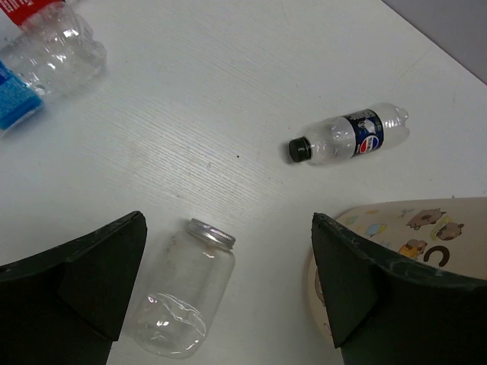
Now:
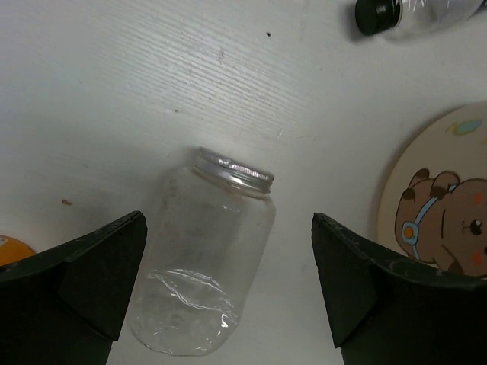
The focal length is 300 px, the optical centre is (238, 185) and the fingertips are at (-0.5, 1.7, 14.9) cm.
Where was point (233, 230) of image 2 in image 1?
[209, 270]
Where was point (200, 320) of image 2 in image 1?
[181, 331]
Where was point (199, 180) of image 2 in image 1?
[190, 236]
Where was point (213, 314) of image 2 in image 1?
[191, 328]
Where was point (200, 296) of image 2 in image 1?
[184, 314]
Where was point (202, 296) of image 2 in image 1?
[185, 314]
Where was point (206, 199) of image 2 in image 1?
[193, 248]
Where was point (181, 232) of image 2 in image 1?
[176, 268]
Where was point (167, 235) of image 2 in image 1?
[167, 269]
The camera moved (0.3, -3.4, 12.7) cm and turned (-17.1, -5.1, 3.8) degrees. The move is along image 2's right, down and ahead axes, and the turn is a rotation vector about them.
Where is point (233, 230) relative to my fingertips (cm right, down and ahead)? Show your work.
Match in image 1: (209, 270)
Lens distortion: small
Corrected for the turn = (209, 270) rotated by (17.1, 5.1, -3.8) degrees = (239, 179)
Parallax in y = 179 - 230 = -51 px
Pixels from centre = 179 - 185 = -6 px
Depth = (focal length * move down - pixels from centre * move ahead) / parallax = (300 * (-3.4) - (-6) * 12.7) / (-51) = (-1020 - (-76.2)) / (-51) = -943.8 / (-51) = 18.5 cm
Right of the camera = (x - centre x) * depth / focal length = (233 - 238) * 18.5 / 300 = -0.3 cm
Down from the camera = (y - centre y) * depth / focal length = (230 - 185) * 18.5 / 300 = 2.8 cm
From the fingertips = (right, down, depth) - fingertips = (-0.3, 2.8, 18.5) - (-0.5, 1.7, 14.9) = (0.2, 1.1, 3.6) cm
Would closing now pinch that exact spot? no
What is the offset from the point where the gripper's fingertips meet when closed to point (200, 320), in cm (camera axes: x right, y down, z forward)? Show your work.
Match in image 1: (181, 331)
Lens distortion: small
Corrected for the turn = (181, 331) rotated by (17.1, 5.1, -3.8) degrees = (218, 233)
Parallax in y = 233 - 320 = -87 px
Pixels from centre = 233 - 185 = 48 px
Depth = (focal length * move down - pixels from centre * move ahead) / parallax = (300 * (-3.4) - 48 * 12.7) / (-87) = (-1020 - 609.6) / (-87) = -1629.6 / (-87) = 18.7 cm
Right of the camera = (x - centre x) * depth / focal length = (200 - 238) * 18.7 / 300 = -2.4 cm
Down from the camera = (y - centre y) * depth / focal length = (320 - 185) * 18.7 / 300 = 8.4 cm
From the fingertips = (right, down, depth) - fingertips = (-2.4, 8.4, 18.7) - (-0.5, 1.7, 14.9) = (-1.9, 6.7, 3.8) cm
Would closing now pinch that exact spot? no
